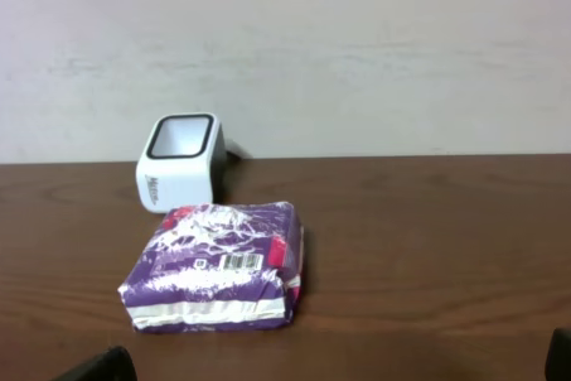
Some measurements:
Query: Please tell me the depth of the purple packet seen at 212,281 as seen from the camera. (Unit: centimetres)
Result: Looks like 30.0 cm.
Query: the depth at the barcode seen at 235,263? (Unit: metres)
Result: I'd say 0.309 m.
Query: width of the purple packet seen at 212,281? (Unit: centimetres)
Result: Probably around 13.0 cm.
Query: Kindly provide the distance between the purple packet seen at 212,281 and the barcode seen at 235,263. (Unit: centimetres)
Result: About 2.2 cm, straight-line.
